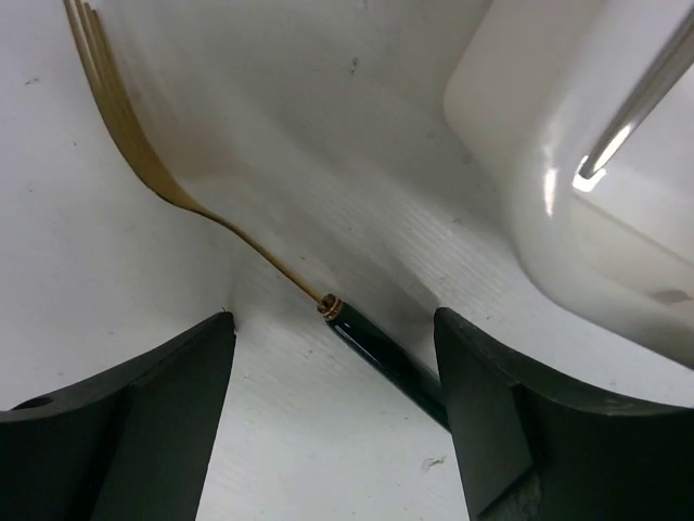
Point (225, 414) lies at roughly 7 in from the camera.
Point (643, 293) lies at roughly 6 in from the camera.
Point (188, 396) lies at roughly 4 in from the camera.
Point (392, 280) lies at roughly 6 in from the camera.
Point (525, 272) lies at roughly 6 in from the camera.
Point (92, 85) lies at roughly 5 in from the camera.
